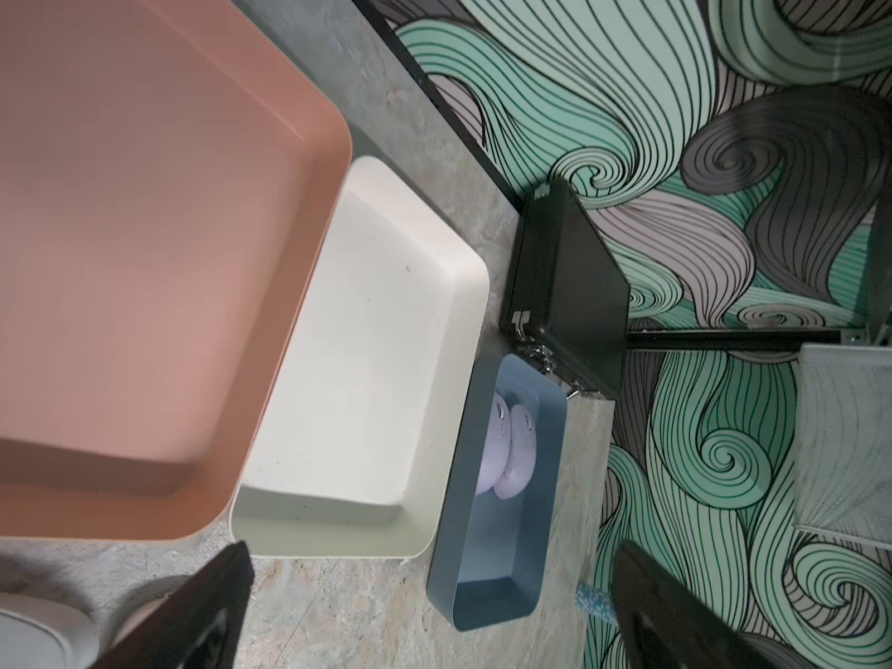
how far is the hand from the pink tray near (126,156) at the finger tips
Around 25.2cm.

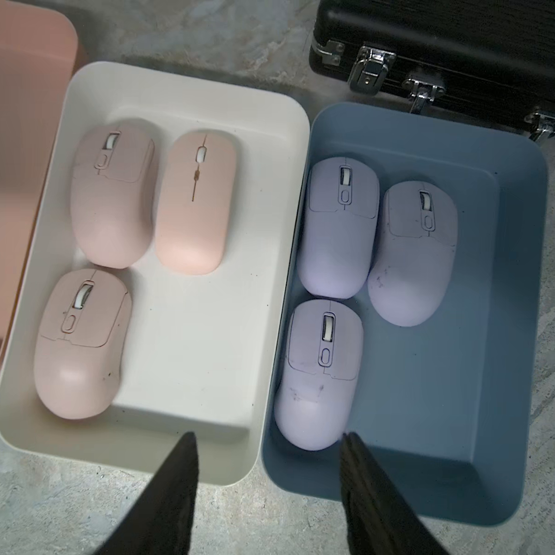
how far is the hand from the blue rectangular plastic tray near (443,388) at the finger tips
Around 23.1cm.

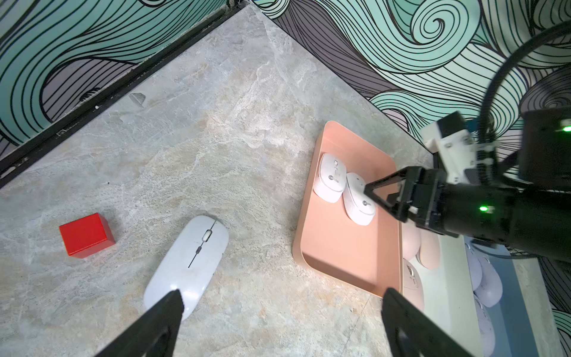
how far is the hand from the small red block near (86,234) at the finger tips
Around 21.4cm.

